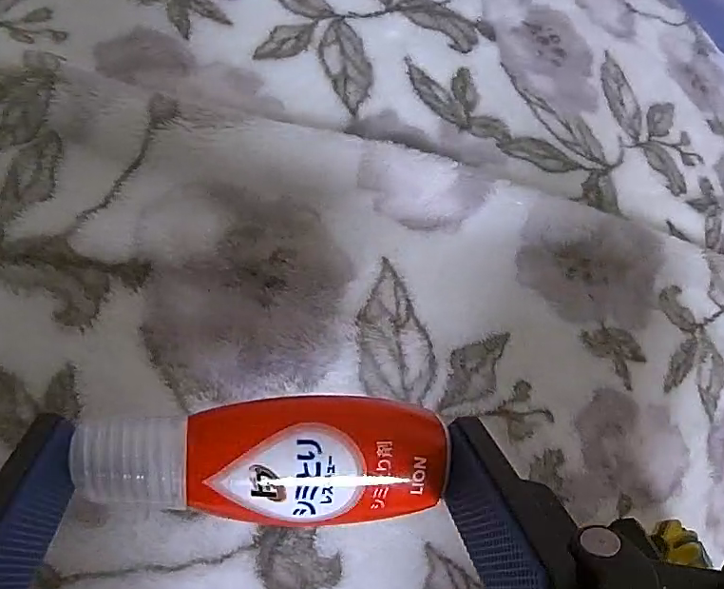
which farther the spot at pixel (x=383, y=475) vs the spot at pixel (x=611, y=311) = spot at pixel (x=611, y=311)
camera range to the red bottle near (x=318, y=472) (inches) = 4
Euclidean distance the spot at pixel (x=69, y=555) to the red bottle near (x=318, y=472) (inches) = 3
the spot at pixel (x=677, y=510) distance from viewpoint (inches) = 8
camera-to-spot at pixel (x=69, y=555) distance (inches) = 5
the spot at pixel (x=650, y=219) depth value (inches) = 9
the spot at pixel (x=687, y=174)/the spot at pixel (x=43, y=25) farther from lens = spot at pixel (x=687, y=174)
